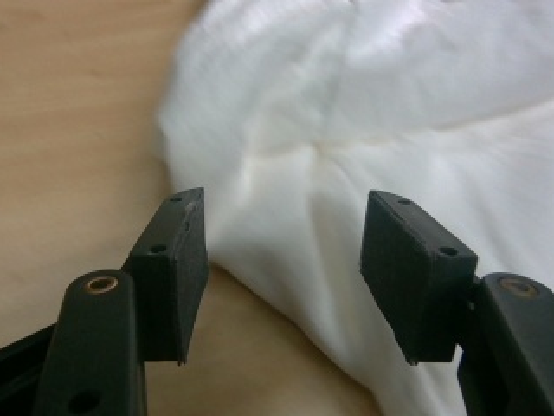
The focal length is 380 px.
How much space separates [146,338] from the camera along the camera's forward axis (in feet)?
0.25

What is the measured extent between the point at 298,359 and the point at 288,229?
0.163ft

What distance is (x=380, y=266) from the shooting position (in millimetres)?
99

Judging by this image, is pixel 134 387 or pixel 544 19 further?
pixel 544 19

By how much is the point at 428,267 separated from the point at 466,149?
14.9cm

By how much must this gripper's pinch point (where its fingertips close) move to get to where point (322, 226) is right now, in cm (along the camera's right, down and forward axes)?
(1.7, 0.0, 4.7)

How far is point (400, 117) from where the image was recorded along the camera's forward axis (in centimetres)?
20.2

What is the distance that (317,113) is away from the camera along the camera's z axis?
0.631 ft

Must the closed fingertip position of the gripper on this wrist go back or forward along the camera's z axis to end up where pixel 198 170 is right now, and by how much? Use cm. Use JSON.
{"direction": "forward", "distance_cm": 5.1}

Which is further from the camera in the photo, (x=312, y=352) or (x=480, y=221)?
(x=480, y=221)

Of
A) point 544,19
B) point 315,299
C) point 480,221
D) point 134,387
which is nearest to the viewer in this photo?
point 134,387

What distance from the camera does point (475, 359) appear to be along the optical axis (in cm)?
7.2

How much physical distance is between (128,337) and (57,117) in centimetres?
14.8

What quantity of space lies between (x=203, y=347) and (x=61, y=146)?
10.6 centimetres

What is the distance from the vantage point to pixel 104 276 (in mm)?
70

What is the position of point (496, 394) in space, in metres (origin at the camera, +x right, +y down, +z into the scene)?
(0.037, 0.032, 0.066)

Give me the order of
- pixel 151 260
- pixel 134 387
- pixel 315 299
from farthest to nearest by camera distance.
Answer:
pixel 315 299 → pixel 151 260 → pixel 134 387

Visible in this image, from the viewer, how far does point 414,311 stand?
0.08 meters

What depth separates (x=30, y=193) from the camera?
0.476 feet

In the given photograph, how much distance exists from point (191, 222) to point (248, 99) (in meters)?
0.11

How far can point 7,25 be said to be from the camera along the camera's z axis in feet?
0.62

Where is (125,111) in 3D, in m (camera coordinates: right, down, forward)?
(-0.073, -0.046, 0.175)

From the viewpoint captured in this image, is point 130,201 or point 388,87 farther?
point 388,87

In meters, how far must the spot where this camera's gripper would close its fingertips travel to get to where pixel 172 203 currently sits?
0.04

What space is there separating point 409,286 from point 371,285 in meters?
0.02

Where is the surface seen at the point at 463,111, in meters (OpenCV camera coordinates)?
(0.103, -0.053, 0.215)

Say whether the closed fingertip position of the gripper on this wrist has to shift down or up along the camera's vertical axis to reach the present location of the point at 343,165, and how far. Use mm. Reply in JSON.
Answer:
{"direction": "up", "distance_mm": 28}
